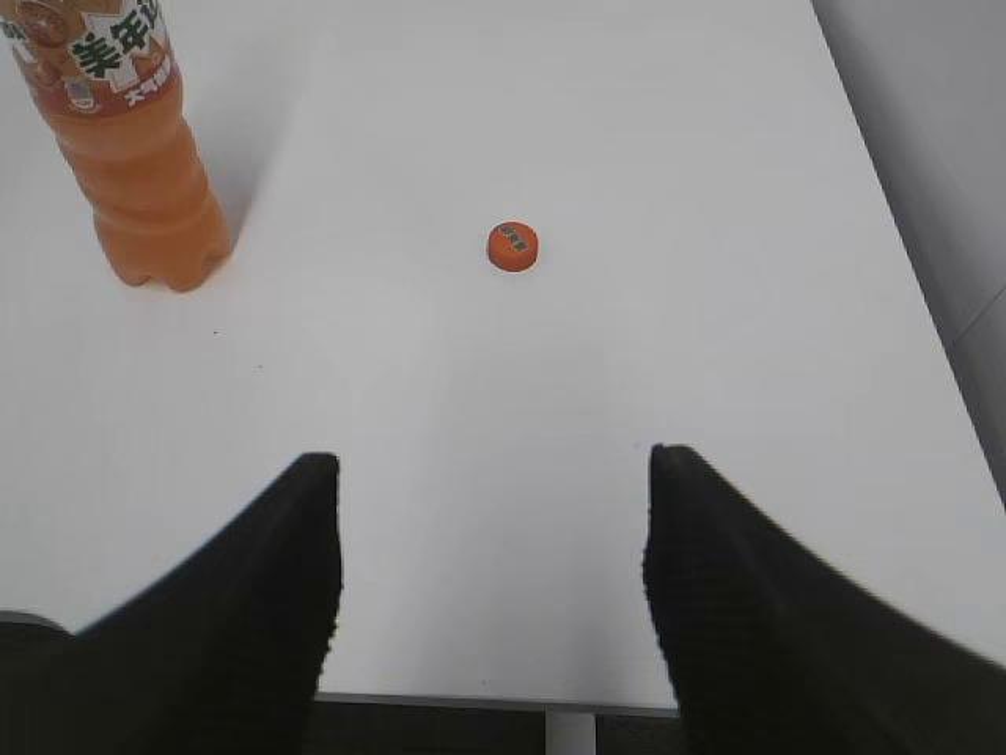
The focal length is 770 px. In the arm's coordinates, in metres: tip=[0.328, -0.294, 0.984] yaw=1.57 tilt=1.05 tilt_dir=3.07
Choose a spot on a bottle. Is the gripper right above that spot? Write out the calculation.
Bottle: at (134, 175)
Spot straight below the gripper: (429, 744)
Gap right in the image: about -0.135 m
Gap up in the image: about 0.204 m
Image right, in the arm's axes = (cos(yaw), sin(yaw)) = (cos(1.57), sin(1.57)) = (0.001, 1.000)
Image up, in the arm's axes = (-sin(yaw), cos(yaw)) = (-1.000, 0.001)
Move = gap right * image right + gap up * image up = -0.135 * (0.001, 1.000) + 0.204 * (-1.000, 0.001) = (-0.204, -0.135) m
Goal = tip + move = (0.328, -0.294) + (-0.204, -0.135) = (0.124, -0.429) m
Length of the move = sqrt((-0.204)^2 + (-0.135)^2) = 0.245 m
Lined up (within 0.02 m)? 0.245 >= 0.02, so no
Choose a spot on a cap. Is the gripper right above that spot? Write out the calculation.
Cap: at (514, 246)
Spot straight below the gripper: (429, 744)
Gap right in the image: about 0.038 m
Gap up in the image: about 0.243 m
Image right, in the arm's axes = (cos(yaw), sin(yaw)) = (cos(1.57), sin(1.57)) = (0.001, 1.000)
Image up, in the arm's axes = (-sin(yaw), cos(yaw)) = (-1.000, 0.001)
Move = gap right * image right + gap up * image up = 0.038 * (0.001, 1.000) + 0.243 * (-1.000, 0.001) = (-0.243, 0.038) m
Goal = tip + move = (0.328, -0.294) + (-0.243, 0.038) = (0.085, -0.256) m
Length of the move = sqrt((-0.243)^2 + 0.038^2) = 0.246 m
Lined up (within 0.02 m)? 0.246 >= 0.02, so no
